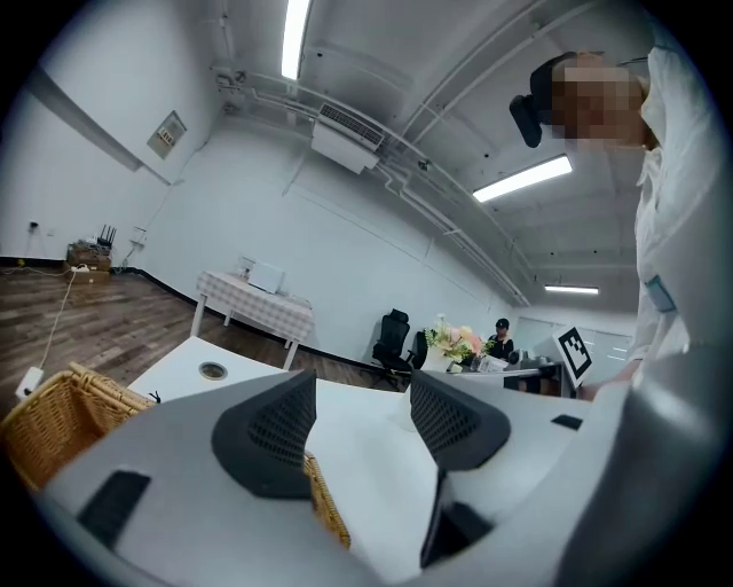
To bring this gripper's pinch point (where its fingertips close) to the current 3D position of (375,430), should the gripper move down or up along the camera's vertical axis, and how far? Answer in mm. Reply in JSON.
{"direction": "down", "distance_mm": 297}

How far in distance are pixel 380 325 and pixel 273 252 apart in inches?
78.51

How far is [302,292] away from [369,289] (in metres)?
1.019

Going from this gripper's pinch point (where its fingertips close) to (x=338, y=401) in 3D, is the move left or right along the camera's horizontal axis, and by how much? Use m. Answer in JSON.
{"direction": "left", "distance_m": 0.081}

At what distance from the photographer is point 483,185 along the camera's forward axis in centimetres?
236.8

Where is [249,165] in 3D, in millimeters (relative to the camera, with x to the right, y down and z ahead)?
(-1745, -1858, 1974)

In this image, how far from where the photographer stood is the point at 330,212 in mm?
2474

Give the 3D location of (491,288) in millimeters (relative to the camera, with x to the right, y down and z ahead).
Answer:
(3344, -12, 3948)

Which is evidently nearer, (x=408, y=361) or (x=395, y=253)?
(x=408, y=361)

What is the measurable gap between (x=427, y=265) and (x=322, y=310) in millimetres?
2070

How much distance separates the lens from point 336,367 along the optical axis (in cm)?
229.6

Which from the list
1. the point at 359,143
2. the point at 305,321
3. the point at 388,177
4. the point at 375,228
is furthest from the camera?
the point at 375,228

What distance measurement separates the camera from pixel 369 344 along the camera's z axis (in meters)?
2.762

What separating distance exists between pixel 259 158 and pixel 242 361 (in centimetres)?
301.3

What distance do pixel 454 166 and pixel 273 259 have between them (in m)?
3.185

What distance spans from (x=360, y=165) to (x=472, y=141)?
5.444 feet

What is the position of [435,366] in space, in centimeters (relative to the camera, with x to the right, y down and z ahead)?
(18.9, 20.8, 42.0)

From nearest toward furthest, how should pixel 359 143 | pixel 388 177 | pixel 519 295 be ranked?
pixel 359 143
pixel 388 177
pixel 519 295

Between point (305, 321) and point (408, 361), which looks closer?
point (305, 321)

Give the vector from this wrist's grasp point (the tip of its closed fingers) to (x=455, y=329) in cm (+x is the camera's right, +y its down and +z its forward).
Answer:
(22.7, 5.3, 30.4)

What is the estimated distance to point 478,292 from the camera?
3739 mm

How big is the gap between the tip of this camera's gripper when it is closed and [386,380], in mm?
2746

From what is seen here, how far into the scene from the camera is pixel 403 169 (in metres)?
2.166

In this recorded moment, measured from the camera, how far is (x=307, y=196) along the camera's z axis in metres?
2.342

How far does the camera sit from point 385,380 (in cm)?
246.0

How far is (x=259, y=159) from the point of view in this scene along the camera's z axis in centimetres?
201.9

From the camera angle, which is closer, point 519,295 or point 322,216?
point 322,216
